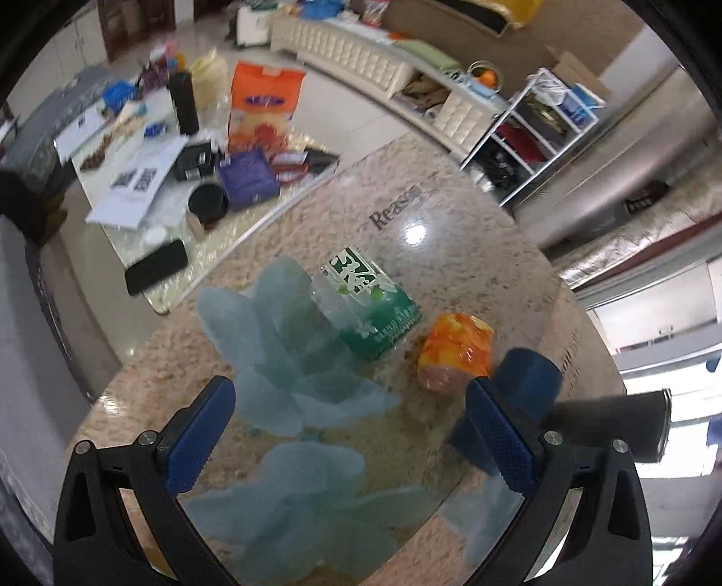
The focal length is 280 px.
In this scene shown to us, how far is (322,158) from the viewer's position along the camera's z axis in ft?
2.096

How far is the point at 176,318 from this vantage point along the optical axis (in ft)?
0.706

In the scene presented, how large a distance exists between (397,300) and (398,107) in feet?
5.413

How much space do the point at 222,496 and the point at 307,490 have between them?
79 mm

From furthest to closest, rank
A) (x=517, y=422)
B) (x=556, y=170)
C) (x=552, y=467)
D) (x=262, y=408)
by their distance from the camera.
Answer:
(x=556, y=170) > (x=262, y=408) > (x=517, y=422) > (x=552, y=467)

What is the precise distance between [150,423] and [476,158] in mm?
1698

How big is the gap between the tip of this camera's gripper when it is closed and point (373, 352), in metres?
0.067

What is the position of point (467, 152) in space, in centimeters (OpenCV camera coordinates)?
(63.6, -83.8, 131.8)

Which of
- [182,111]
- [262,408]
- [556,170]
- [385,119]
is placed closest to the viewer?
[262,408]

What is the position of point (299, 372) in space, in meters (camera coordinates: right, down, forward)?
(-0.047, 0.062, 0.229)

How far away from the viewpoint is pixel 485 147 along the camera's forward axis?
1240 millimetres

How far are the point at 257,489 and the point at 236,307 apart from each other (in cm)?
16.6

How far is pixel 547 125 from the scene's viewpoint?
81.3cm

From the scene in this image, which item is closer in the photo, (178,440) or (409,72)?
(178,440)

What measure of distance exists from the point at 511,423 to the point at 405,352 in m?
0.180

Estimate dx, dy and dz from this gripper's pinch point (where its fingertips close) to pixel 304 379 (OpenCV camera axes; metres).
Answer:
(-0.043, 0.034, 0.098)

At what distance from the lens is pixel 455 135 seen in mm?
1289

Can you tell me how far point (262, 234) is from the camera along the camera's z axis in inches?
10.05

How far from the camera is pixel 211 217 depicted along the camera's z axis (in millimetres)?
511

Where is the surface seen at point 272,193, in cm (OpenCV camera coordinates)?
(-18.3, -23.7, 56.7)

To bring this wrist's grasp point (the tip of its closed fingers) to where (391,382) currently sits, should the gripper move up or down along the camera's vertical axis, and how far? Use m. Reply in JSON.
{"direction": "down", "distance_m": 0.040}

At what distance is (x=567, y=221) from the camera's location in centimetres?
107.0

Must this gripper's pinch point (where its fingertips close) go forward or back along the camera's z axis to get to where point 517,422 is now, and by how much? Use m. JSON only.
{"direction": "back", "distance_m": 0.056}

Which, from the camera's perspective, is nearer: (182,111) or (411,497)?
(411,497)

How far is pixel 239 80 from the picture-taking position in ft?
1.402

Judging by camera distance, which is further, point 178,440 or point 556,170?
point 556,170

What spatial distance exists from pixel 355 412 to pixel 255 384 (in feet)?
0.294
